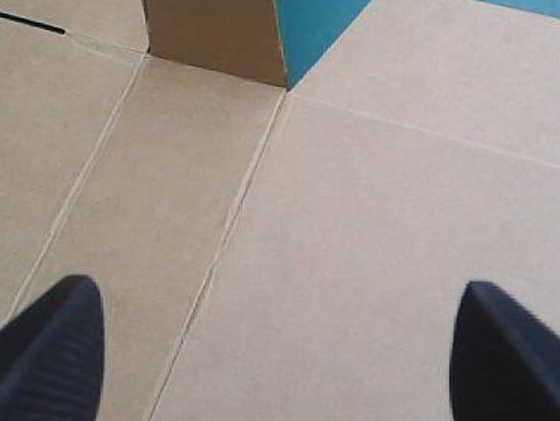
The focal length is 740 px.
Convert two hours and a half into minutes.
Two and a half hours is 150 minutes.
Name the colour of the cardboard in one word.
Brown
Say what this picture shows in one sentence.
A flattened sheet of brown cardboard with crease lines lies in front of two dark gripper fingers, with a teal surface visible at the top.
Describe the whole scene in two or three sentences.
Creased brown cardboard fills most of the view, with one flap-like piece near the top beside a teal surface. Two dark gripper fingers, the left one visibly ridged, reach in from the lower corners. Nothing is held between them.
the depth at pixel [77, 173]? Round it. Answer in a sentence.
The camera sees pixel [77, 173] at a depth of 0.44 m.
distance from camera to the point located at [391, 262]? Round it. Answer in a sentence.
The distance from the camera to the point located at [391, 262] is 0.40 m.
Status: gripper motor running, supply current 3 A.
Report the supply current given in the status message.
The supply current is 3 A.
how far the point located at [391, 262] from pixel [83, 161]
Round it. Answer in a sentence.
Measured in 3D, the distance from the point located at [391, 262] to pixel [83, 161] is 0.19 m.
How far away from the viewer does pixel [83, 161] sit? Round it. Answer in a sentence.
From the look of it, pixel [83, 161] is 0.44 m from the camera.
